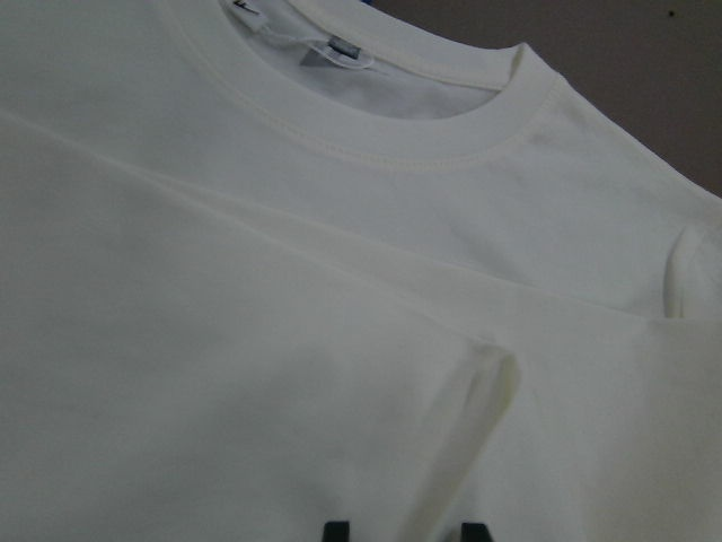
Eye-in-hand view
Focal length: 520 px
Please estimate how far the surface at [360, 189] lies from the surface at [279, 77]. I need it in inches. 2.3
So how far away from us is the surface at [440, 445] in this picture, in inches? 7.3
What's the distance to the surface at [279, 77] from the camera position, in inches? 8.6
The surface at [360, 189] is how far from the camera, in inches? 8.4
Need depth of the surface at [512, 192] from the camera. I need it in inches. 9.4
